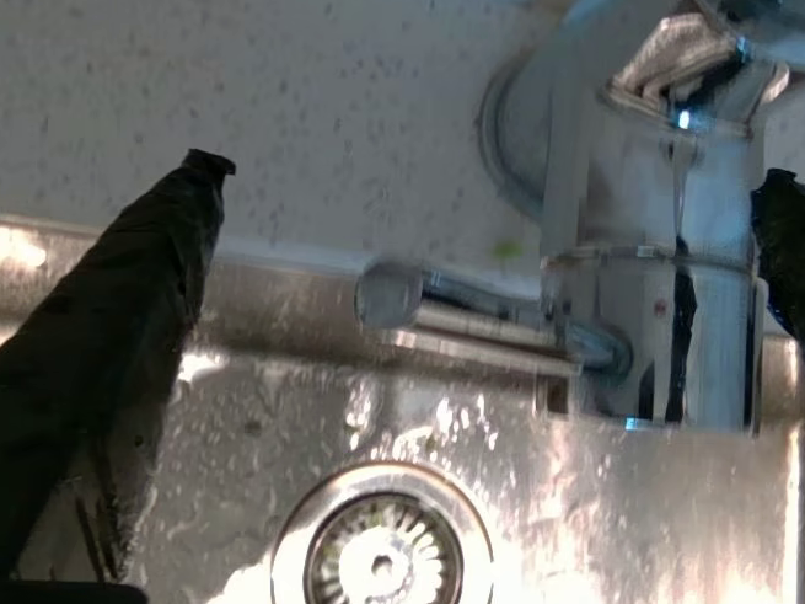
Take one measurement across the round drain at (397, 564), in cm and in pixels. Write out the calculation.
True size ≈ 10.8 cm
Opposite edges: (273, 562), (492, 566)
Apparent size = √((492 − 273)² + (566 − 562)²) = 219 px
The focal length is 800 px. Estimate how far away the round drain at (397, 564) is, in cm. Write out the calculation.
Depth = focal length × true size ÷ apparent size = 800 × 10.8 ÷ 219 = 39.5 cm
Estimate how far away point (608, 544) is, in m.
0.41
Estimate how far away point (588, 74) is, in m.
0.15
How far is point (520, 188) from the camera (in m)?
0.22
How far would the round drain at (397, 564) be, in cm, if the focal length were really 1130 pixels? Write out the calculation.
Depth = focal length × true size ÷ apparent size = 1130 × 10.8 ÷ 219 = 55.7 cm
